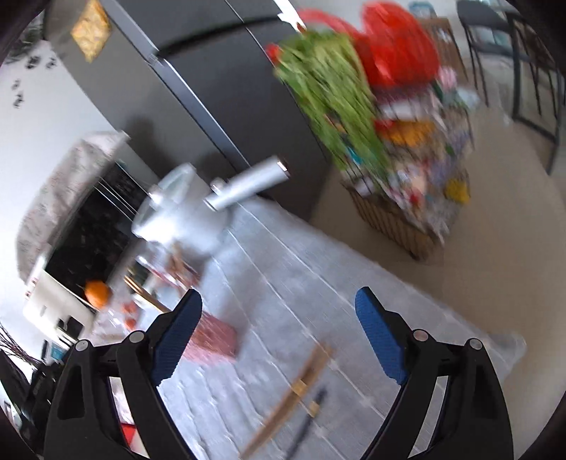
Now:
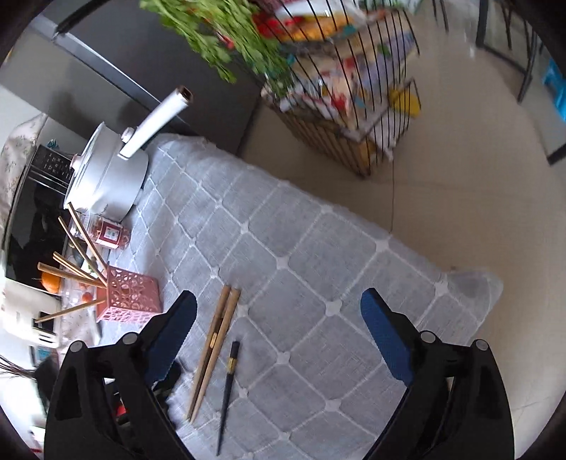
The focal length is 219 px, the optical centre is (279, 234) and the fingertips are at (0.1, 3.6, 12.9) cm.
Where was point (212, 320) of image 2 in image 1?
[300, 371]
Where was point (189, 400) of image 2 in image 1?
[250, 439]
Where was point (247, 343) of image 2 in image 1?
[334, 390]
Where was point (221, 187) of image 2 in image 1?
[318, 260]
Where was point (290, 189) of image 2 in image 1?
[380, 269]
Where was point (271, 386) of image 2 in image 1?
[351, 425]
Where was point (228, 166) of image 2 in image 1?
[324, 242]
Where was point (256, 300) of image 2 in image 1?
[350, 358]
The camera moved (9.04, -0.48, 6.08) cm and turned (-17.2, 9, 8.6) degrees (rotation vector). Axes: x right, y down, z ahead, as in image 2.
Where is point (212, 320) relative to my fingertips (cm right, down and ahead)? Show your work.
In image 1: (300, 371)
Lens distortion: too large to triangulate
Depth ≈ 24.5 cm
Right of the camera ≈ -8.2 cm
Down from the camera ≈ 10.7 cm
From the fingertips = (right, down, depth) - fingertips = (-8.2, 10.7, 24.5) - (0.1, 3.6, 12.9) = (-8.3, 7.1, 11.6) cm
Between the fingers? no
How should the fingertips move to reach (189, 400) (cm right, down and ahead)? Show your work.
In image 1: (250, 439)
Lens distortion: too large to triangulate
Depth ≈ 22.8 cm
Right of the camera ≈ -13.1 cm
Down from the camera ≈ 24.3 cm
From the fingertips = (right, down, depth) - fingertips = (-13.1, 24.3, 22.8) - (0.1, 3.6, 12.9) = (-13.2, 20.7, 9.9) cm
Between the fingers? no
